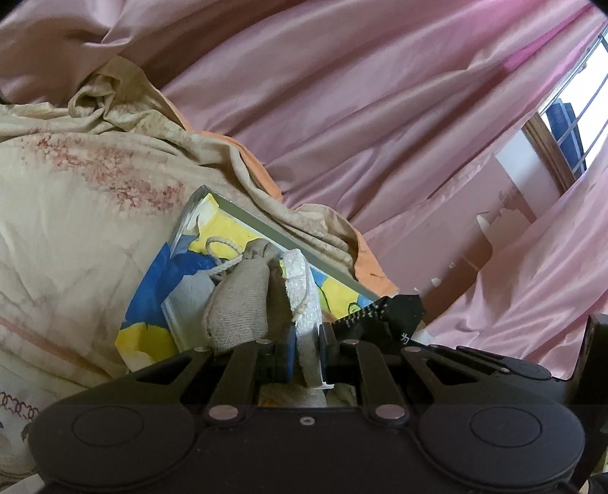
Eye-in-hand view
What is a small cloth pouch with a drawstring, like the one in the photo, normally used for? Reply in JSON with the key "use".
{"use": "holding and carrying small items"}
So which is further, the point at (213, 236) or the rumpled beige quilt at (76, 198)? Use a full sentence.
From the camera's viewpoint, the farther of the point at (213, 236) and the rumpled beige quilt at (76, 198) is the point at (213, 236).
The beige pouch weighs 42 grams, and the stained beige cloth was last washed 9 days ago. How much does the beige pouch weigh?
The beige pouch weighs 42 grams.
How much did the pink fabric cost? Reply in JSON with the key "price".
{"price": "can't tell from the photo"}
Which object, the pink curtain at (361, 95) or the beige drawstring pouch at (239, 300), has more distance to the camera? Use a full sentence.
Of the pink curtain at (361, 95) and the beige drawstring pouch at (239, 300), the more distant from the viewpoint is the pink curtain.
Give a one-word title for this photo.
Drapery
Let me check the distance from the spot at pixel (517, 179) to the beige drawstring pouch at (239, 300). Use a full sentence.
A straight line from the spot at pixel (517, 179) to the beige drawstring pouch at (239, 300) would be 71.7 cm long.
